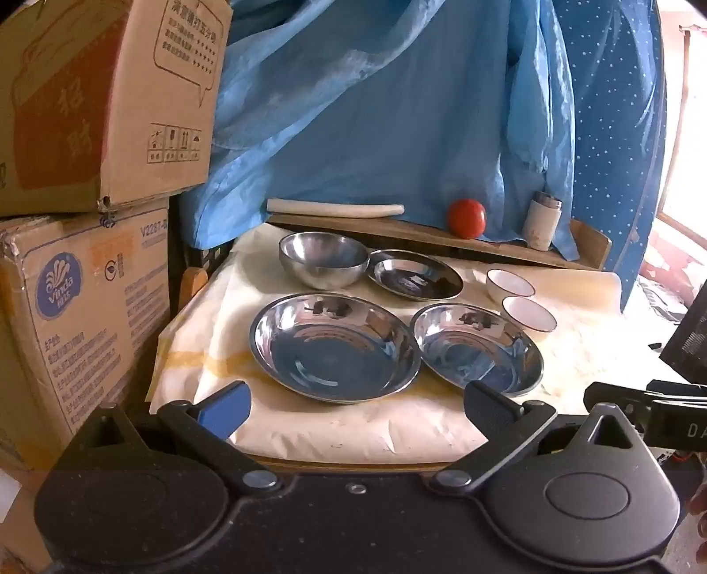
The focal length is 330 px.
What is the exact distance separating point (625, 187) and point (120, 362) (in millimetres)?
938

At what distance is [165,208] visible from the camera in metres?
0.281

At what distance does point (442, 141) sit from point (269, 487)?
1.945ft

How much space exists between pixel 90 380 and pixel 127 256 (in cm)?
10.5

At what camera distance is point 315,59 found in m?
0.325

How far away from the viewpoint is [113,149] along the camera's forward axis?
0.446 ft

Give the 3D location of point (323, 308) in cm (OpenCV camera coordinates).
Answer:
(-3.6, 0.6, 38.2)

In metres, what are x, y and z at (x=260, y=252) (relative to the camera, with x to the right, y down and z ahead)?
(-0.148, -0.080, 0.500)

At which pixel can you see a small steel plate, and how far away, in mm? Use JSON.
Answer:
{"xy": [415, 274], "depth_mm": 542}

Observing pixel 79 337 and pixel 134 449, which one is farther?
pixel 79 337

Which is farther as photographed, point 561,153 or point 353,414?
point 561,153

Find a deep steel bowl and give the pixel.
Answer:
[322,261]

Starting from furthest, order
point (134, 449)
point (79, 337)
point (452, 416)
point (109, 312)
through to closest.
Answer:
point (452, 416) → point (109, 312) → point (79, 337) → point (134, 449)

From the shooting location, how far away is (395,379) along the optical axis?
0.957 feet

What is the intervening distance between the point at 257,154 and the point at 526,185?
0.502 meters

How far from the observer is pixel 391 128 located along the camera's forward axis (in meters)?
0.513

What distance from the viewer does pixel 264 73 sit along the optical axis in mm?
323

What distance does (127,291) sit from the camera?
23.1cm

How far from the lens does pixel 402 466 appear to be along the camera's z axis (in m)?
0.234
